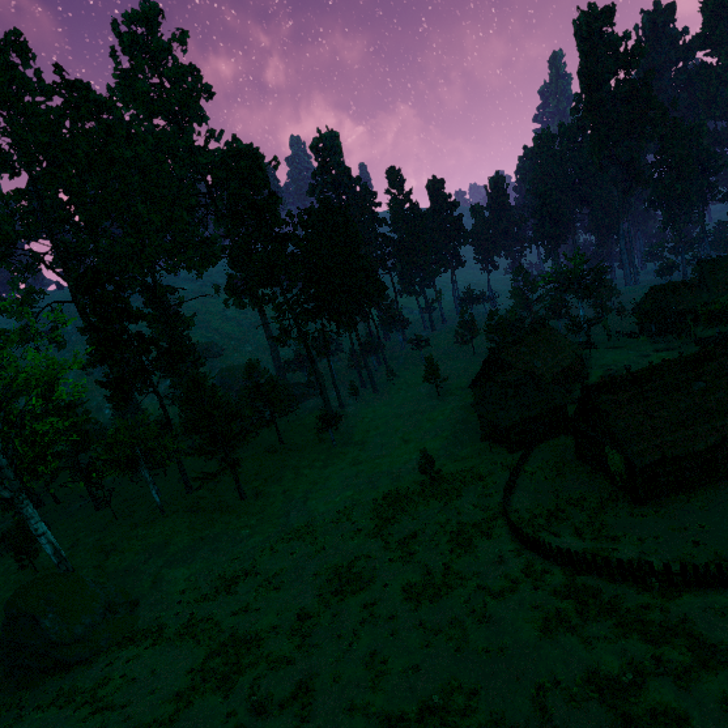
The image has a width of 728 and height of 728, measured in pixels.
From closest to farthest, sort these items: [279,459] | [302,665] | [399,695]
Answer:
[399,695] < [302,665] < [279,459]

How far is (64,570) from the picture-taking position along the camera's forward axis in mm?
33625

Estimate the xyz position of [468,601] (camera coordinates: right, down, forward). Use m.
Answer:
(5.70, 12.93, 21.75)

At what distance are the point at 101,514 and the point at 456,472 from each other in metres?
38.9

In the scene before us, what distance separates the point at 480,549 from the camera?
25798mm

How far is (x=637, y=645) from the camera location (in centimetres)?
1548

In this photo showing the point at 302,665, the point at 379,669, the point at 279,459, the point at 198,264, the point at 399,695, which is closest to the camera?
the point at 399,695

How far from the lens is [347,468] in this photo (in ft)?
150

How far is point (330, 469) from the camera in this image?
46.4 meters

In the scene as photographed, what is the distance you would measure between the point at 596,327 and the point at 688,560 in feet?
195

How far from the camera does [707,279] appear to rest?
188ft

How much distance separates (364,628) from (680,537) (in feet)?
63.5

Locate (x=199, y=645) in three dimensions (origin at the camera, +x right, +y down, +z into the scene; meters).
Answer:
(-10.02, 17.32, 25.31)

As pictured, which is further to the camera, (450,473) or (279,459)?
(279,459)

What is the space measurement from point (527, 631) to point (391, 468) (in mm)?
24493

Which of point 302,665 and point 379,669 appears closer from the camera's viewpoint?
point 379,669

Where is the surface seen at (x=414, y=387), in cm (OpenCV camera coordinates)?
(861, 416, 6854)

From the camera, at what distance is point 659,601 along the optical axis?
17.3 m

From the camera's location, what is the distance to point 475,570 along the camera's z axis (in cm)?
2386

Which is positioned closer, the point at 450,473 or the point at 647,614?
the point at 647,614

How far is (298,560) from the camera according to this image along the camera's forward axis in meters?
31.7

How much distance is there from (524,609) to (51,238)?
64.5 m

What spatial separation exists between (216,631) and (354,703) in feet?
38.7
